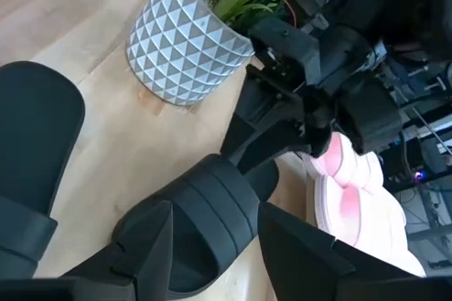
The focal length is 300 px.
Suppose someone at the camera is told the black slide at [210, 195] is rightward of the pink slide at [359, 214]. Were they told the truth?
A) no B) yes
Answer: A) no
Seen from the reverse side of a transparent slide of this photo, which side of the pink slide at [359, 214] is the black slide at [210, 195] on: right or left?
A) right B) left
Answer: A) right
